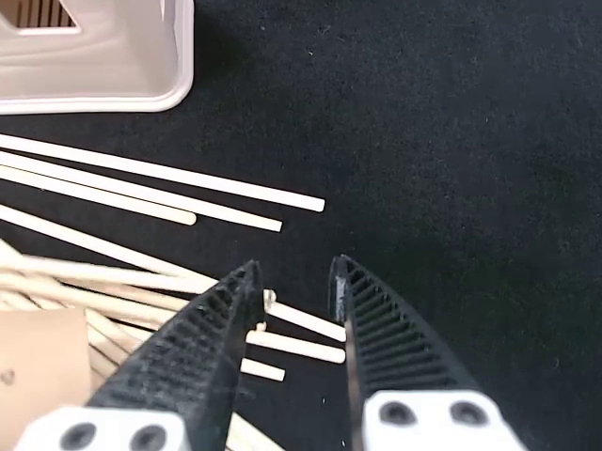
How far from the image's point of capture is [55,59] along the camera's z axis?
0.528ft

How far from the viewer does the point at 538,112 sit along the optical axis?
202 mm

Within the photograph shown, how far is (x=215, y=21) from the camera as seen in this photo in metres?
0.21

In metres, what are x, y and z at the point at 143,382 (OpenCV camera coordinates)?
(-0.033, 0.035, 0.092)

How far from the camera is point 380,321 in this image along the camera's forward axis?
0.11 m

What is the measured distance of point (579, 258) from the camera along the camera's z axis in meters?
0.19

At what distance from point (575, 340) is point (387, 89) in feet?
0.45

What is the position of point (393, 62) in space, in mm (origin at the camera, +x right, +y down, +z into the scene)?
(47, -76, 207)

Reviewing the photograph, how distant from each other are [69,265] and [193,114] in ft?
0.28

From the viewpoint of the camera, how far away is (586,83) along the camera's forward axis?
205 mm

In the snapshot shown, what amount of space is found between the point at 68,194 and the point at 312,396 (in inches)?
5.46

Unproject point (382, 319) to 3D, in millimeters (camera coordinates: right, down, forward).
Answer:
(22, 26, 108)

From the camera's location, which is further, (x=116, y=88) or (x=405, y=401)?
(x=116, y=88)

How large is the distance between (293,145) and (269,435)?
0.13 m

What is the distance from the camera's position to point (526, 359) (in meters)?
0.18

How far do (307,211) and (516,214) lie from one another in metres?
0.09

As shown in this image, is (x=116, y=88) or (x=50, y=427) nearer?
(x=50, y=427)

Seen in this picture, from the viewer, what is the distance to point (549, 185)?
0.20 m

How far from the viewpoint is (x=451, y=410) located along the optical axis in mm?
80

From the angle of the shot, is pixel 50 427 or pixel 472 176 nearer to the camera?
pixel 50 427

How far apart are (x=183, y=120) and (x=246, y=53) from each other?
0.04 m
